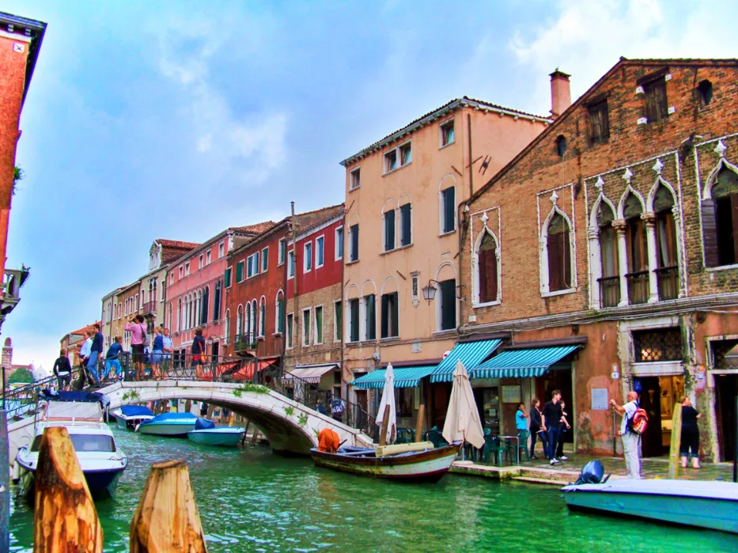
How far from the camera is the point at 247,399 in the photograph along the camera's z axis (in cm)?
2186

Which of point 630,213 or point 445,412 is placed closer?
point 630,213

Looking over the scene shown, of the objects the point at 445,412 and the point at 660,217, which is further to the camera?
the point at 445,412

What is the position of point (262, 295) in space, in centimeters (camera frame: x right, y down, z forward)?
(-512, 91, 3481)

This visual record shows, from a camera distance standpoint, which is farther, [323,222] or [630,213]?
[323,222]

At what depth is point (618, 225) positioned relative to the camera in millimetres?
16656

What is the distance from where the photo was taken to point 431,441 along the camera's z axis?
18.4m

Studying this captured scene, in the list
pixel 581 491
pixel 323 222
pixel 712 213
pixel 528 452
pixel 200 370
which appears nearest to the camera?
pixel 581 491

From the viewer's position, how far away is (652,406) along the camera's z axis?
53.2ft

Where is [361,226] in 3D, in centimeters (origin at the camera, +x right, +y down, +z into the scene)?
(-26, -184, 2675)

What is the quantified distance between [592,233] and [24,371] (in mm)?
70864

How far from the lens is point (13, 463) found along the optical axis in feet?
52.9

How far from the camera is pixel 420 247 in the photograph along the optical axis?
2328 centimetres

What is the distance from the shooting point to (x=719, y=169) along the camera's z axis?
1480 cm

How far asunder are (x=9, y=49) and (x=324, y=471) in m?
14.1

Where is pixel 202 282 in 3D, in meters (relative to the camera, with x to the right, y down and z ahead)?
(-10.17, 0.39, 44.22)

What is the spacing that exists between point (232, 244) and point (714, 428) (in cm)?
3056

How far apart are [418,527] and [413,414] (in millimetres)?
12046

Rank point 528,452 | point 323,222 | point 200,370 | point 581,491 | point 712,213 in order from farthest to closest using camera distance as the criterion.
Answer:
1. point 323,222
2. point 200,370
3. point 528,452
4. point 712,213
5. point 581,491

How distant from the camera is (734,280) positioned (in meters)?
14.3

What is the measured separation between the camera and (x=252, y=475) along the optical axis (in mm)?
18906

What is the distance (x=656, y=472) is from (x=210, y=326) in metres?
32.1

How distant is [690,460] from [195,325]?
34.9 m
